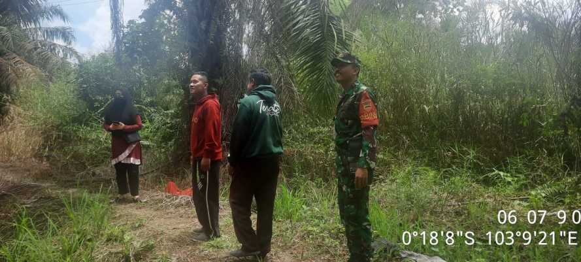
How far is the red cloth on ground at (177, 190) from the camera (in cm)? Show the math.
Endpoints: (166, 186), (191, 195)
True size ≈ 37.6 cm
Size in pixels = √((191 - 166)² + (195 - 186)²) = 27 px
Focal length ≈ 390 px
Distance = focal length × true size / size in pixels = 390 × 37.6 / 27 = 543.1 cm
